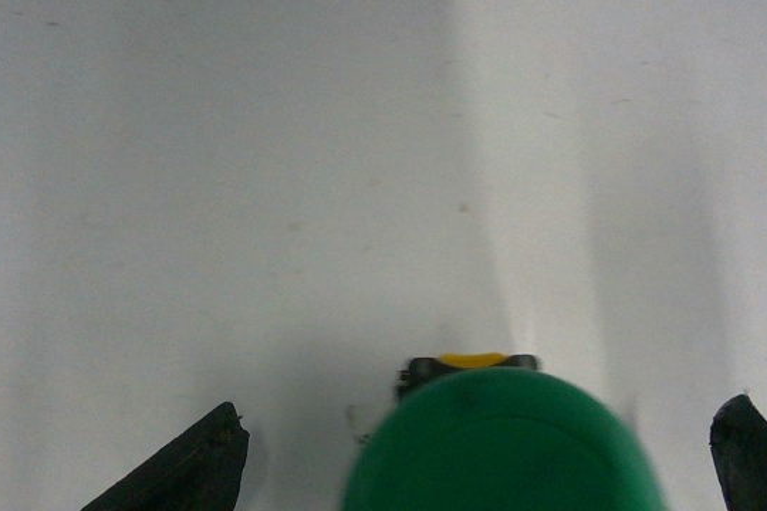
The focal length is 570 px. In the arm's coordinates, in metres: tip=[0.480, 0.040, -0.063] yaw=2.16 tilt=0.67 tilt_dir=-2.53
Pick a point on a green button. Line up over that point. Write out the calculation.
Green button: at (503, 500)
Where the gripper would land: (479, 426)
Error right in the image ≈ 0.001 m
Error up in the image ≈ -0.006 m
Image right, in the arm's axes = (cos(yaw), sin(yaw)) = (cos(2.16), sin(2.16)) = (-0.556, 0.831)
Image up, in the arm's axes = (-sin(yaw), cos(yaw)) = (-0.831, -0.556)
Move = error right * image right + error up * image up = 0.001 * (-0.556, 0.831) + (-0.006) * (-0.831, -0.556) = (0.004, 0.004) m
Target = tip + move = (0.480, 0.040) + (0.004, 0.004) = (0.484, 0.044) m
Length of the move = sqrt(0.004^2 + 0.004^2) = 0.006 m
Already lined up (within 0.02 m)? 0.006 < 0.02, so yes
